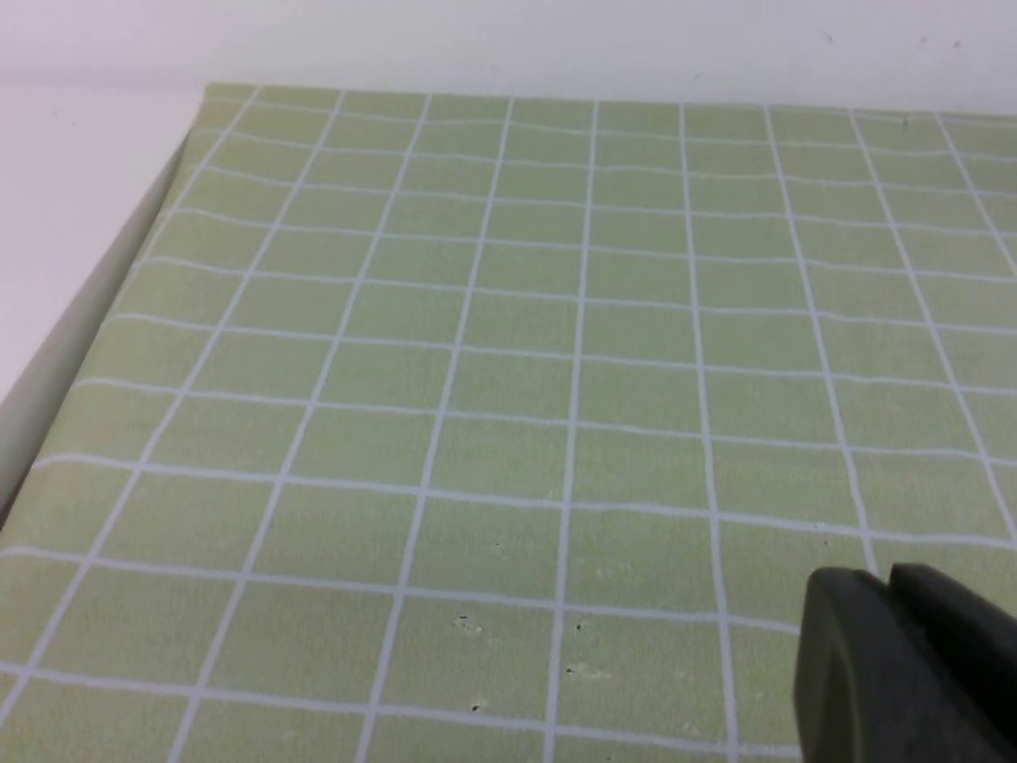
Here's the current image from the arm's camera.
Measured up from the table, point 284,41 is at 2.4 centimetres.
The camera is 27.7 centimetres above the table.
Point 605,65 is 1.9 centimetres above the table.
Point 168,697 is 0.0 centimetres above the table.
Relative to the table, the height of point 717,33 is 4.1 centimetres.
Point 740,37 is 3.9 centimetres above the table.
